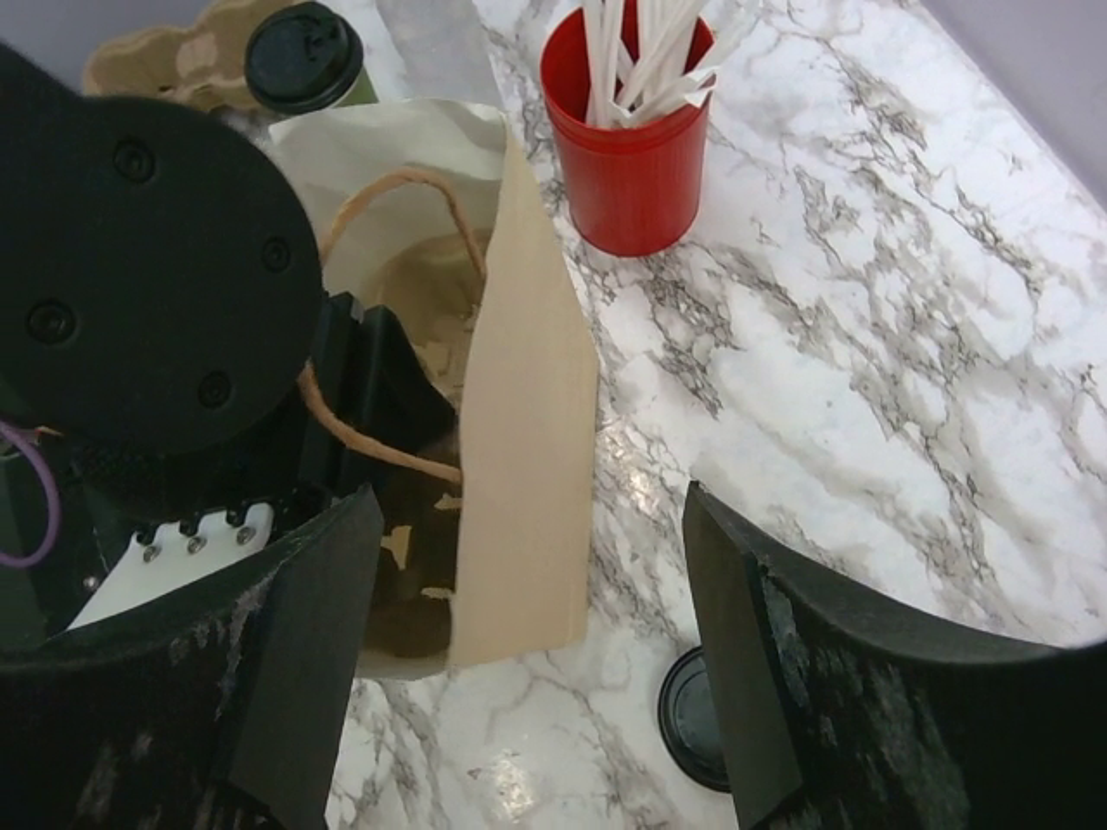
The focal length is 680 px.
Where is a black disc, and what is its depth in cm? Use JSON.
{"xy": [685, 709], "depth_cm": 44.3}
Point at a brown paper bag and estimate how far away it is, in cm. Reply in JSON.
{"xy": [528, 367], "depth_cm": 30.3}
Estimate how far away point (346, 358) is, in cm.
23.6
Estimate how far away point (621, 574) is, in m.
0.48
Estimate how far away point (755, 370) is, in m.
0.51
